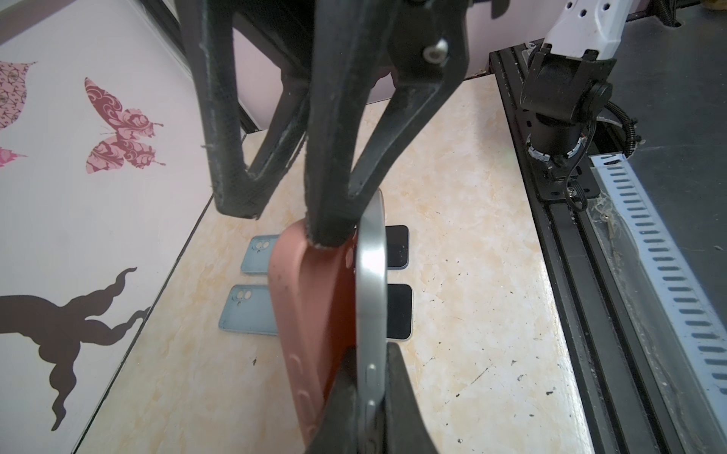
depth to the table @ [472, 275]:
0.348 meters
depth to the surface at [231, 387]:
0.375 meters
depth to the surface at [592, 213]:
0.335 meters
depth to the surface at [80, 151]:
0.481 meters
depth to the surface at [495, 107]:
0.502 meters
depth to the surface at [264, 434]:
0.328 meters
